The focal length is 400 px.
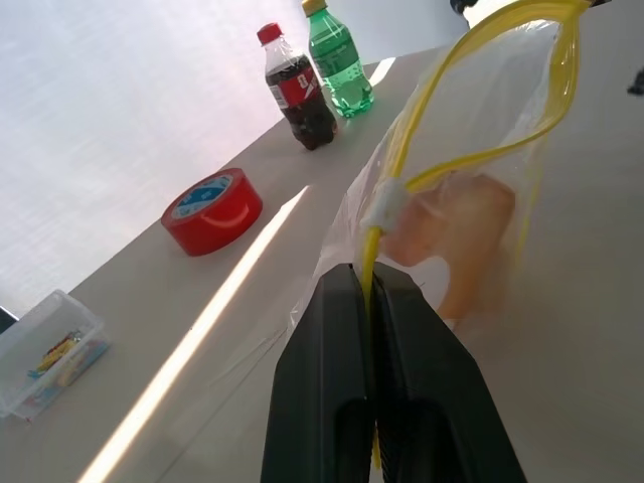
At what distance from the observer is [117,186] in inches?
30.54

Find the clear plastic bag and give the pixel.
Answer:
(474, 171)

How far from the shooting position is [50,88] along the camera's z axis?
0.68m

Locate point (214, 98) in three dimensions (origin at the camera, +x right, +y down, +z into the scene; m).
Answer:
(-0.231, -0.318, 0.864)

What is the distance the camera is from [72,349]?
1.196 ft

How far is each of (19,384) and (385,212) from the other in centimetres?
45.0

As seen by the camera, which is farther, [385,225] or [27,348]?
[27,348]

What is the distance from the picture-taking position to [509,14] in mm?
103

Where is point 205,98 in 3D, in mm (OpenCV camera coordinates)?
(-247, -313, 851)

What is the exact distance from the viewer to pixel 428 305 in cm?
7.4

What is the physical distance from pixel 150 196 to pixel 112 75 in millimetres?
233

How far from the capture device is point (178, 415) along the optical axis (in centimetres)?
26.7

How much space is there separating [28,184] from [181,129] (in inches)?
11.56

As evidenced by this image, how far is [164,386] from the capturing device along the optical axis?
29.8 cm

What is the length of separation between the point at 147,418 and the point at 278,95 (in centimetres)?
39.6

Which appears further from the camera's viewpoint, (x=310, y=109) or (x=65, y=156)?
(x=65, y=156)

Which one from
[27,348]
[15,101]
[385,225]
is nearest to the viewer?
[385,225]

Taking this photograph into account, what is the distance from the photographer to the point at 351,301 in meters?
0.07
